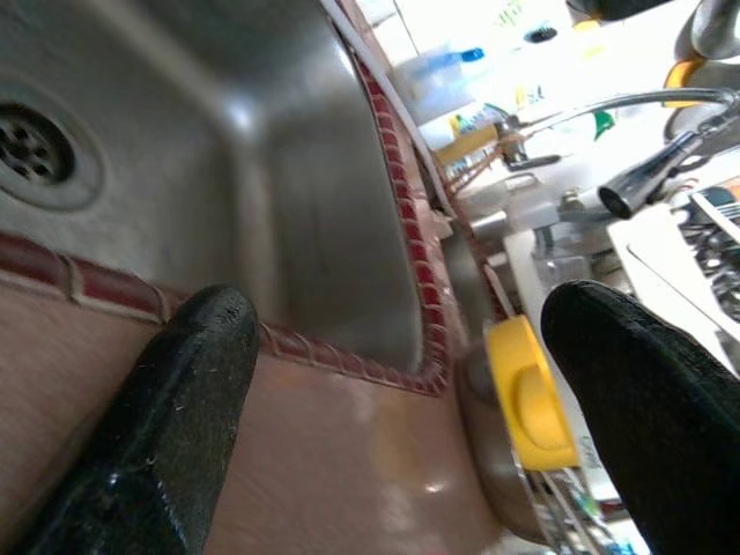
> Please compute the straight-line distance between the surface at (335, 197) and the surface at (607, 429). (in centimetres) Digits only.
36
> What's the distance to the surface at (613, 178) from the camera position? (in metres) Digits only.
0.54
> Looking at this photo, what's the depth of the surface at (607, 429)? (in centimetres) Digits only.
8
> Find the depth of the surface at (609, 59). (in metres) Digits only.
0.63
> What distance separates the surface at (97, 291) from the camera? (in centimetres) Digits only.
9
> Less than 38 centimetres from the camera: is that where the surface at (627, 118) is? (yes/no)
no
